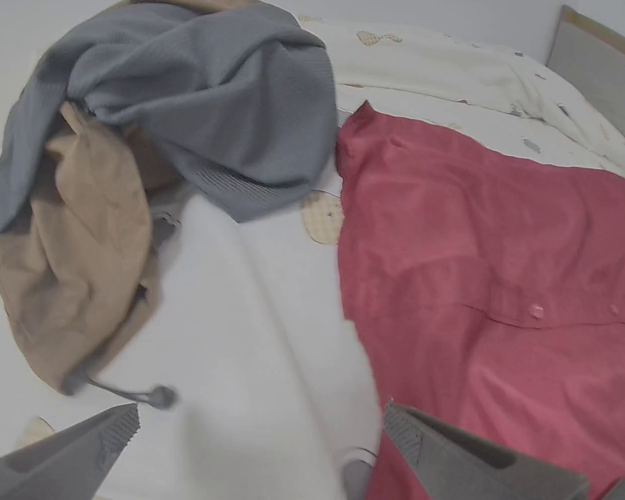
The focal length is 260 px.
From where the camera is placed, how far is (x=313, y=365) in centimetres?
12.9

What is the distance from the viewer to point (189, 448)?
94 mm

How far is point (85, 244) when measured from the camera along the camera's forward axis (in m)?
0.137

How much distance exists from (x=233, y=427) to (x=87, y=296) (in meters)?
0.126

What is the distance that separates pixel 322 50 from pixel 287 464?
294mm

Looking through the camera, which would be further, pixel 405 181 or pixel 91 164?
pixel 405 181

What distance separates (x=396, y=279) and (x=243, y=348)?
9.9 centimetres

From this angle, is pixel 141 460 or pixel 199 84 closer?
pixel 141 460

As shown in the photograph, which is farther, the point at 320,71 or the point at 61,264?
the point at 320,71

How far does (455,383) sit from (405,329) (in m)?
0.039

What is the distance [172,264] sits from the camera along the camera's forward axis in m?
0.164

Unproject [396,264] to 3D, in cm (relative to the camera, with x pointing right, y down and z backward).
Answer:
(5.4, 0.9, -16.7)

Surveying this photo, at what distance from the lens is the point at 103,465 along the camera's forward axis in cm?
4.7

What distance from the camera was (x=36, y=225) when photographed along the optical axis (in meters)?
0.134

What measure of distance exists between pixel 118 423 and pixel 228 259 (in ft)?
0.391

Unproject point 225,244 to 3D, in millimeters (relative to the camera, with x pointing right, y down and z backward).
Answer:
(-59, -5, -174)

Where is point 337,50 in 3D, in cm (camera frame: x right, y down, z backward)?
(6.2, -37.4, -44.2)

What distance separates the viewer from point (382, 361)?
129mm

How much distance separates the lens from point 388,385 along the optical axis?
12.1cm

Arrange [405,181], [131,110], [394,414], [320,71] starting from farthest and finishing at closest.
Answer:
[405,181]
[320,71]
[131,110]
[394,414]

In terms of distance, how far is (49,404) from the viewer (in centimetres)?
8.7

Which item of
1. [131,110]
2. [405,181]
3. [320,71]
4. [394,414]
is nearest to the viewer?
[394,414]

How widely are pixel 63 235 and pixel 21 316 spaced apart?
66 mm
